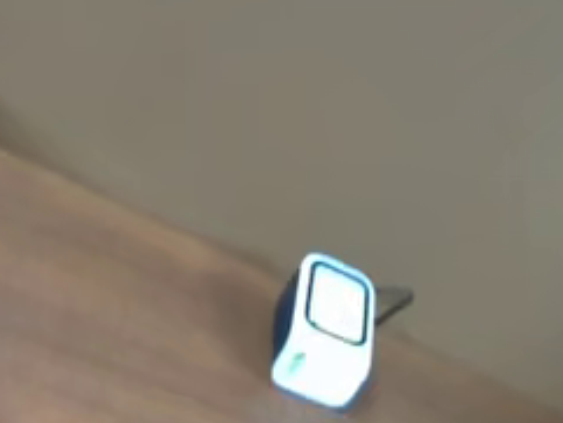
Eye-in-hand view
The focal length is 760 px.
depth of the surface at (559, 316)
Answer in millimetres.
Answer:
Roughly 915 mm from the viewpoint.
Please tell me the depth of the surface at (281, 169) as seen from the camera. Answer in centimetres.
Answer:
The camera is 82.8 cm from the surface at (281, 169).
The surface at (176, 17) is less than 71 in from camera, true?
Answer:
yes
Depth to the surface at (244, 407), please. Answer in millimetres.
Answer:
Roughly 705 mm from the viewpoint.
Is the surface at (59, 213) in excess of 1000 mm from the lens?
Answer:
no
